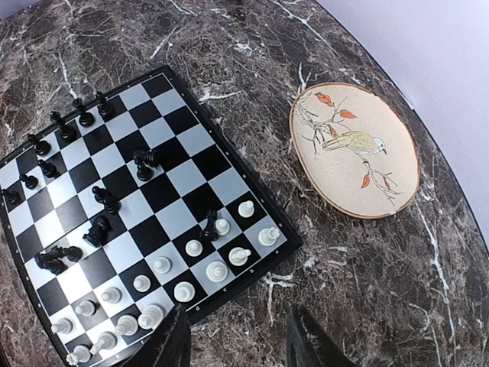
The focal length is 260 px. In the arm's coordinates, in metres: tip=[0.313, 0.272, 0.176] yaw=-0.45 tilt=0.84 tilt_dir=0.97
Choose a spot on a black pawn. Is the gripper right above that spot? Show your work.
Black pawn: at (31, 181)
Spot straight below the gripper: (212, 298)
Offset right in the image ≈ -0.211 m
Offset up in the image ≈ 0.104 m
Image right, in the arm's axes = (cos(yaw), sin(yaw)) = (cos(-0.45), sin(-0.45)) = (0.900, -0.435)
Image up, in the arm's axes = (-sin(yaw), cos(yaw)) = (0.435, 0.900)
Move = offset right × image right + offset up × image up = -0.211 × (0.900, -0.435) + 0.104 × (0.435, 0.900) = (-0.145, 0.185) m
New position = tip + move = (0.313, 0.272) + (-0.145, 0.185) = (0.168, 0.457) m
Length of the move = √((-0.145)² + 0.185²) = 0.235 m
Lined up (within 0.02 m)? 0.235 ≥ 0.02, so no
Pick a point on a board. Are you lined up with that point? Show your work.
Board: at (201, 175)
Spot straight below the gripper: (212, 298)
Offset right in the image ≈ -0.015 m
Offset up in the image ≈ 0.123 m
Image right, in the arm's axes = (cos(yaw), sin(yaw)) = (cos(-0.45), sin(-0.45)) = (0.900, -0.435)
Image up, in the arm's axes = (-sin(yaw), cos(yaw)) = (0.435, 0.900)
Move = offset right × image right + offset up × image up = -0.015 × (0.900, -0.435) + 0.123 × (0.435, 0.900) = (0.040, 0.117) m
New position = tip + move = (0.313, 0.272) + (0.040, 0.117) = (0.353, 0.389) m
Length of the move = √(0.040² + 0.117²) = 0.124 m
Lined up (within 0.02 m)? 0.124 ≥ 0.02, so no
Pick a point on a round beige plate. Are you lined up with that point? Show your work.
Round beige plate: at (355, 149)
Spot straight below the gripper: (212, 298)
Offset right in the image ≈ 0.179 m
Offset up in the image ≈ 0.173 m
Image right, in the arm's axes = (cos(yaw), sin(yaw)) = (cos(-0.45), sin(-0.45)) = (0.900, -0.435)
Image up, in the arm's axes = (-sin(yaw), cos(yaw)) = (0.435, 0.900)
Move = offset right × image right + offset up × image up = 0.179 × (0.900, -0.435) + 0.173 × (0.435, 0.900) = (0.236, 0.078) m
New position = tip + move = (0.313, 0.272) + (0.236, 0.078) = (0.549, 0.350) m
Length of the move = √(0.236² + 0.078²) = 0.249 m
Lined up (within 0.02 m)? 0.249 ≥ 0.02, so no
